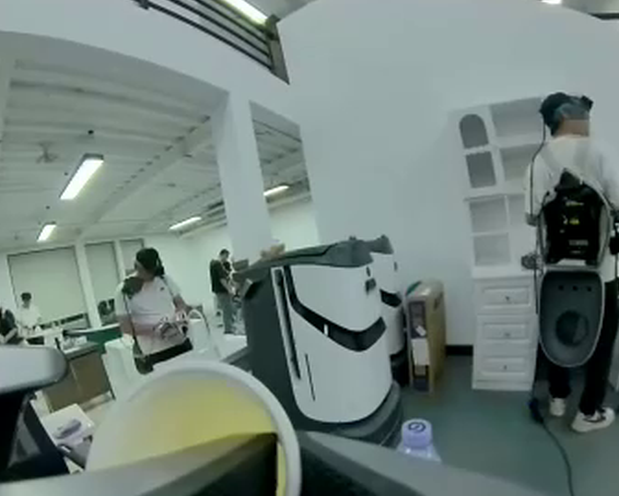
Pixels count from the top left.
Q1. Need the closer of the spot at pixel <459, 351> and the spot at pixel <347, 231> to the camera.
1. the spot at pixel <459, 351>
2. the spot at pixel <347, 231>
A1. 1

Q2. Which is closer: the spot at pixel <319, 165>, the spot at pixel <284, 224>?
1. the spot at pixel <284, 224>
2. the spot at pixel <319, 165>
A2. 2

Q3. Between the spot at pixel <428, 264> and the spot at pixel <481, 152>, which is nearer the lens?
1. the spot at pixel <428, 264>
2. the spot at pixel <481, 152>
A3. 2

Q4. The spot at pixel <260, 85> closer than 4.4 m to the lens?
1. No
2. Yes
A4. 2

